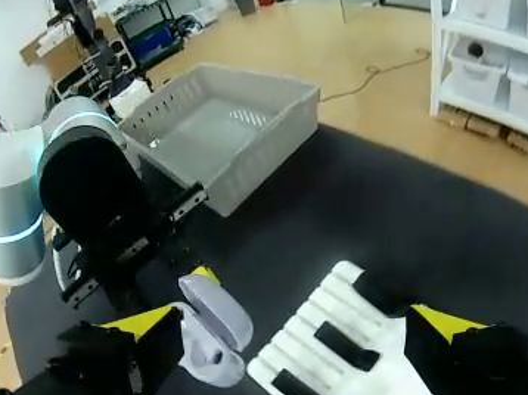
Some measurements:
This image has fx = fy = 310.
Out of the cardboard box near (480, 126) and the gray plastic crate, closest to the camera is the gray plastic crate.
